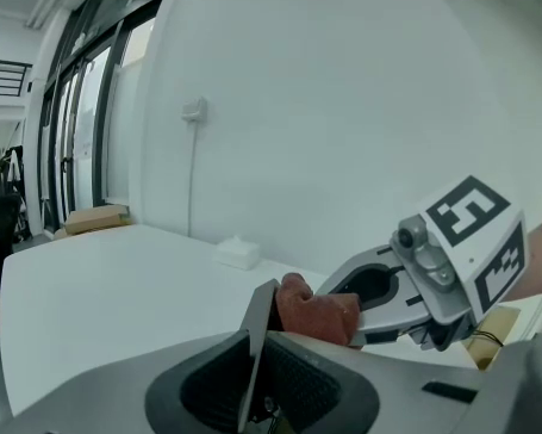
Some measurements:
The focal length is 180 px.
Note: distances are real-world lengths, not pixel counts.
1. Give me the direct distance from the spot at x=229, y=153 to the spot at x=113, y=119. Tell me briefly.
147.1 centimetres
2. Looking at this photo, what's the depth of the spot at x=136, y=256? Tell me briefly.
Its depth is about 42.0 centimetres.
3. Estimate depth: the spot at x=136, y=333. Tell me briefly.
Depth: 18.4 centimetres.
